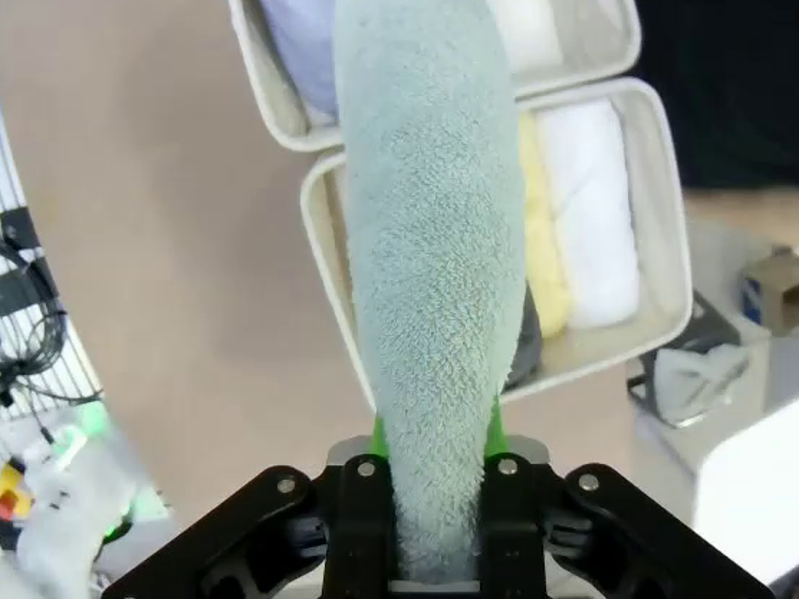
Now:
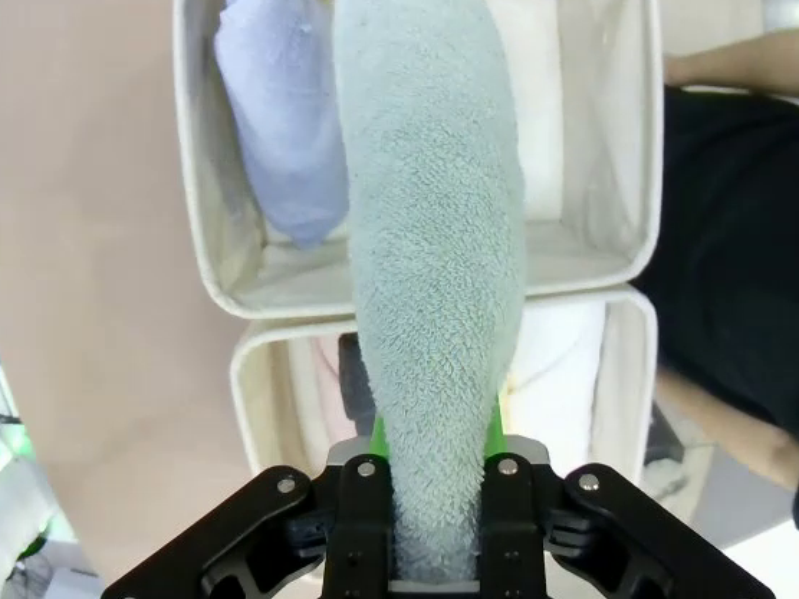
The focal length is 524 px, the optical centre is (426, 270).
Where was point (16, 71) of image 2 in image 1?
[55, 38]
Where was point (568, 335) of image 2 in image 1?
[591, 146]
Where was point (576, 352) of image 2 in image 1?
[603, 162]
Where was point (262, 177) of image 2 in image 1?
[298, 54]
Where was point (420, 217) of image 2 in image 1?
moved
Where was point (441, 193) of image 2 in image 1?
moved
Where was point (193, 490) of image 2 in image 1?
[272, 399]
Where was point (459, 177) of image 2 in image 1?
moved
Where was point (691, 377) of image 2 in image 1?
[718, 196]
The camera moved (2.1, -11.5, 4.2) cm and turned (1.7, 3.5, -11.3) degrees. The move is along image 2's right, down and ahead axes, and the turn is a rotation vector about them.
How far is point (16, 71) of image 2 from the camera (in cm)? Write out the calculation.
Match in image 1: (55, 38)
Lens distortion: too large to triangulate
Depth by eye ~ 34.1 cm
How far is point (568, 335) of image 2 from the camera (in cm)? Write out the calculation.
Match in image 1: (591, 146)
Lens distortion: too large to triangulate
Depth by eye ~ 38.9 cm
